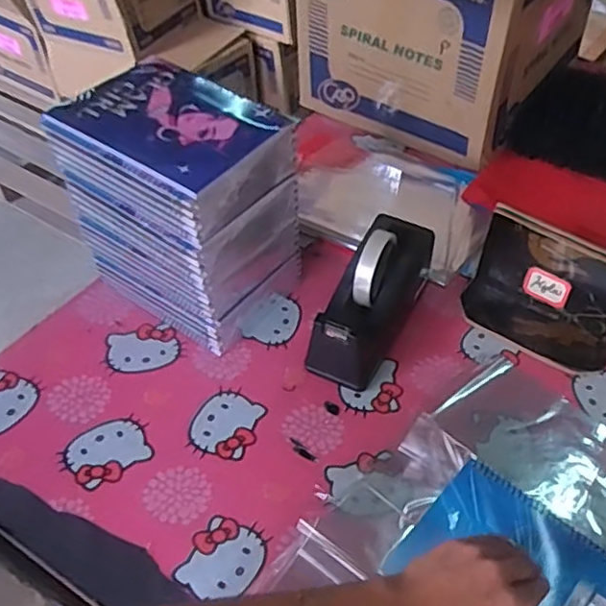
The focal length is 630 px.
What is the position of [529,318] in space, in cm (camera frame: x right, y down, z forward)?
(29.0, 2.0, 78.8)

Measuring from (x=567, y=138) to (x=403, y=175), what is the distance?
276 mm

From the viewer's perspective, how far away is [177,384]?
741mm

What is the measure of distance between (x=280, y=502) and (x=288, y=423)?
0.098 metres

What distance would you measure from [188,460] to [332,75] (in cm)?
67.4

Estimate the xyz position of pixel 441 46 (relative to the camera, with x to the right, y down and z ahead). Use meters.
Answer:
(0.194, -0.349, 0.909)

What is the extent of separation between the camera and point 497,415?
69.4 centimetres

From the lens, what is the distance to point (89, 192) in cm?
71.3

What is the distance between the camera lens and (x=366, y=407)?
27.87 inches

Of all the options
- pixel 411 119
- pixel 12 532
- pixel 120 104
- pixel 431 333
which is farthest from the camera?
pixel 411 119

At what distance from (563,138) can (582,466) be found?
58.9cm

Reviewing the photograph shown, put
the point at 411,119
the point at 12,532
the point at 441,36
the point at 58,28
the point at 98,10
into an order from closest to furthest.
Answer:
the point at 12,532 < the point at 441,36 < the point at 411,119 < the point at 98,10 < the point at 58,28

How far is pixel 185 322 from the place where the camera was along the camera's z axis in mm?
775

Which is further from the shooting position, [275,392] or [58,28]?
[58,28]

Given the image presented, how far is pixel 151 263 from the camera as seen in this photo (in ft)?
2.422

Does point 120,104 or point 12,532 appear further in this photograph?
point 120,104

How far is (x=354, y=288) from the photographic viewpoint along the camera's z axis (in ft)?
2.344

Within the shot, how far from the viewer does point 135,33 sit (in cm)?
227.8

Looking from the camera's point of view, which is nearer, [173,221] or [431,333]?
[173,221]

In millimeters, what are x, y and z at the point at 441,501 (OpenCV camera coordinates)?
(127, 183, 557)

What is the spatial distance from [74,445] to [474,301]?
0.504 metres

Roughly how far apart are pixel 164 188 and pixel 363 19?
0.515 metres

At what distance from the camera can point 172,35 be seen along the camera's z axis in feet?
7.893
